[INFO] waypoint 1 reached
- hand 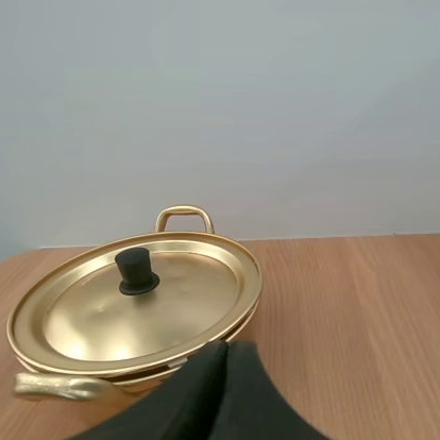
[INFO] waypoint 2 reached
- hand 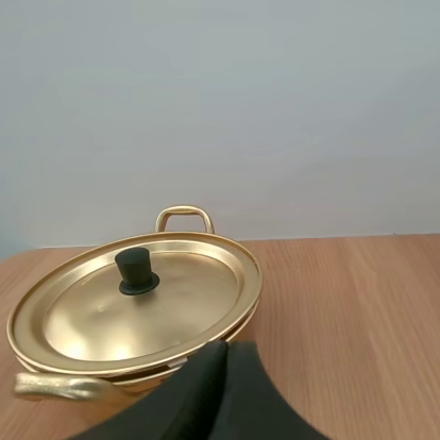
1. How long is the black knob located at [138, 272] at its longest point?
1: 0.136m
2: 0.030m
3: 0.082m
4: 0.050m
2
